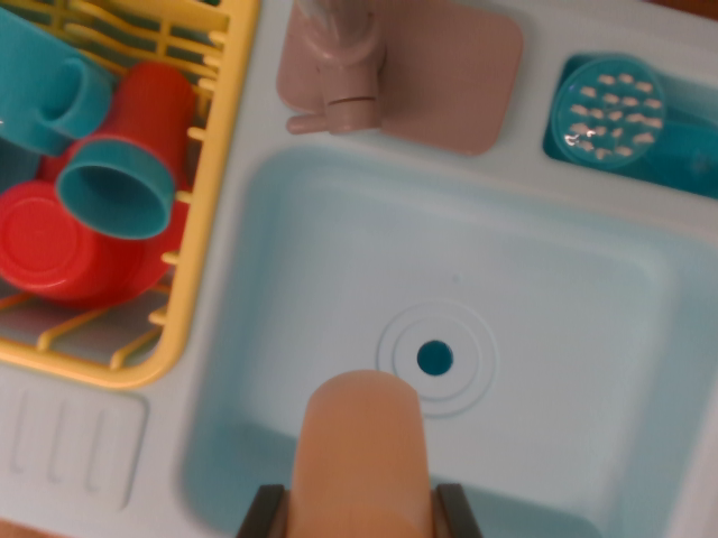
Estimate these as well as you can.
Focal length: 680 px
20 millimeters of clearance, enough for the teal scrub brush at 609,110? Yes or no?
No.

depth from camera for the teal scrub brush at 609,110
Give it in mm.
257 millimeters.

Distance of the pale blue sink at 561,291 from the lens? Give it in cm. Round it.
33 centimeters.

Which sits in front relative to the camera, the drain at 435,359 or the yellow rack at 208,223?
The yellow rack.

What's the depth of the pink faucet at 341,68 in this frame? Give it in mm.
213 millimeters.

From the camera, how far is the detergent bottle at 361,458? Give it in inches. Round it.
6 inches.

